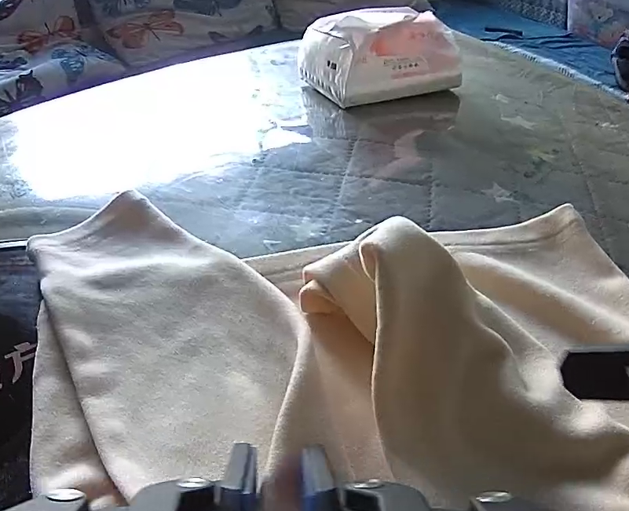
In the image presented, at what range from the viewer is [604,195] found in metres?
0.357

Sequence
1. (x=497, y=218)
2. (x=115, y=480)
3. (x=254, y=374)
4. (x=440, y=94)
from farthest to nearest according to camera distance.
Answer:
(x=440, y=94) > (x=497, y=218) > (x=254, y=374) > (x=115, y=480)

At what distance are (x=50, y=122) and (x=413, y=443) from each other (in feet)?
1.378

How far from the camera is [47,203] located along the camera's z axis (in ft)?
1.148

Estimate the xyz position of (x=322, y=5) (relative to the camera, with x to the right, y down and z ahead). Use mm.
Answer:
(36, -878, 1918)

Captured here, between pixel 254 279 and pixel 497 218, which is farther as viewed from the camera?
pixel 497 218

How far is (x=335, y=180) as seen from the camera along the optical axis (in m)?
0.363

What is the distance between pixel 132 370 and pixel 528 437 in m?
0.159

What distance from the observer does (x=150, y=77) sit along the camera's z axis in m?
0.538

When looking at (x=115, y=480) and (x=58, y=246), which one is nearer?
(x=115, y=480)

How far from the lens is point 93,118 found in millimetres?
461

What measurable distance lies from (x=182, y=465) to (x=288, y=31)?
6.167 ft

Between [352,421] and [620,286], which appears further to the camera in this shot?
[620,286]

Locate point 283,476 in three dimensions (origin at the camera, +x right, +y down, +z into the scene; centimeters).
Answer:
(-0.8, 6.2, 15.6)

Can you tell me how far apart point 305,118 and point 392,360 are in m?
0.286

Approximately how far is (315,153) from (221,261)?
0.473 ft

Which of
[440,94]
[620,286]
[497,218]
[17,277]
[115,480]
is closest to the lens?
[115,480]

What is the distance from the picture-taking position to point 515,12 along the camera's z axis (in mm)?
2132

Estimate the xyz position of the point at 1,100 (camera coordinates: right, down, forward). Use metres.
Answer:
(-0.793, -0.418, 1.311)

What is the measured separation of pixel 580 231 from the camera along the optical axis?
29.0cm

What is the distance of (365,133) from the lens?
0.423 metres

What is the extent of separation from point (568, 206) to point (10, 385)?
297 millimetres

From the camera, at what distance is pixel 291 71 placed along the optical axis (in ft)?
1.754
